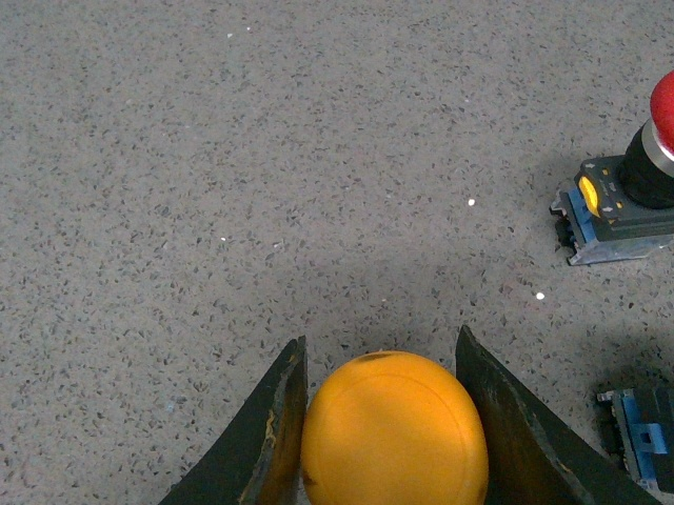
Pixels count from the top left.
**distance camera the spot at pixel [613, 31]
A: 54.1 in
B: 9.1 in
C: 16.5 in
D: 29.9 in**
B: 9.1 in

**How far does the camera sit from the spot at pixel [162, 237]?
A: 30.0 in
B: 3.8 in
C: 7.6 in
D: 15.1 in**
C: 7.6 in

**what is distance of the spot at pixel [159, 101] to the camera
A: 1.9 in
B: 9.0 in
C: 3.2 in
D: 5.4 in**
B: 9.0 in

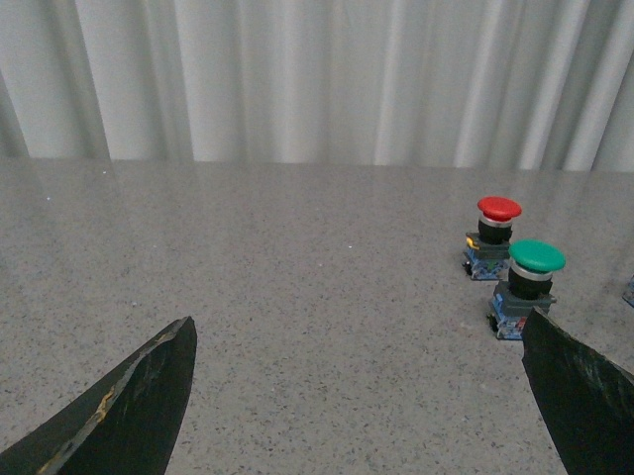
**distance camera the spot at pixel [310, 339]
A: 12.2 in
B: 22.6 in**
A: 12.2 in

**How far does the camera sit from the spot at pixel [191, 290]?
A: 14.3 in
B: 6.2 in
C: 21.9 in
D: 9.4 in**
A: 14.3 in

**what is distance of the spot at pixel [128, 101] to the camera
A: 25.8 in
B: 67.6 in
C: 41.8 in
D: 109.3 in**
A: 25.8 in

